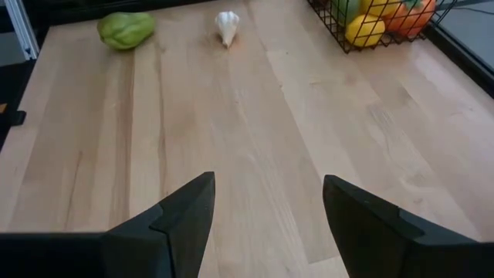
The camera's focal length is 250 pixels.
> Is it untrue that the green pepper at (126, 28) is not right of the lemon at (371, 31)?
No.
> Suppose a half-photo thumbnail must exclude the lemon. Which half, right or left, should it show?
Left.
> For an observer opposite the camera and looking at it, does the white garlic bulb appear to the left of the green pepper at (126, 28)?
Yes.
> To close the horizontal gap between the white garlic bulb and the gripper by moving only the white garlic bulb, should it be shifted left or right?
Right.
